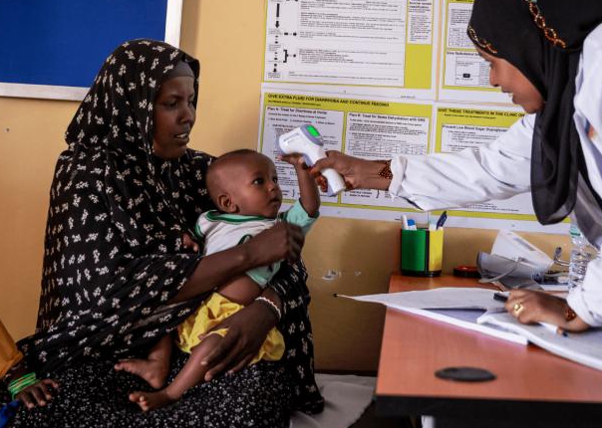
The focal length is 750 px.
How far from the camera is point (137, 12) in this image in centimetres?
253

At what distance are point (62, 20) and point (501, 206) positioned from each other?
1.65m

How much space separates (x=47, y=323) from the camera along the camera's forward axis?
2024mm

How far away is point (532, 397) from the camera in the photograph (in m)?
0.94

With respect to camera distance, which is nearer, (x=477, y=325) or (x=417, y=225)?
(x=477, y=325)

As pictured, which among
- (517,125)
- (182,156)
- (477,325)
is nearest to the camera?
(477,325)

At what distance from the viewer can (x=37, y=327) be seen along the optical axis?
213 cm

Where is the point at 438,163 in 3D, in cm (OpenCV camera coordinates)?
(36, -13, 199)

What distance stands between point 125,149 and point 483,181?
0.95 meters

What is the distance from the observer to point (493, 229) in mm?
2666

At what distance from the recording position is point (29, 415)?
162 centimetres

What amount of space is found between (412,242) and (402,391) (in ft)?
5.03

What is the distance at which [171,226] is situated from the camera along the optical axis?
6.70 ft

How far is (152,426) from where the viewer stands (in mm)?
1563

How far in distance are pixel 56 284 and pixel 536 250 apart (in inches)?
57.5

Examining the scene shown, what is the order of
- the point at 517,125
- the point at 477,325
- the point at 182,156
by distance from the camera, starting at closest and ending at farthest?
the point at 477,325, the point at 517,125, the point at 182,156

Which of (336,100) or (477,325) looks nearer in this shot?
(477,325)

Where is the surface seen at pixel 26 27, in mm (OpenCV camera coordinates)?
(-936, -637, 2501)

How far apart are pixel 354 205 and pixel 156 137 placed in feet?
2.75

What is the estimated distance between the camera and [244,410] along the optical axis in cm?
156

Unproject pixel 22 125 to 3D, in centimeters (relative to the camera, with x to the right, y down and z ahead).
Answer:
(-96, -30, 254)

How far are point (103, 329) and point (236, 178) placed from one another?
54 centimetres
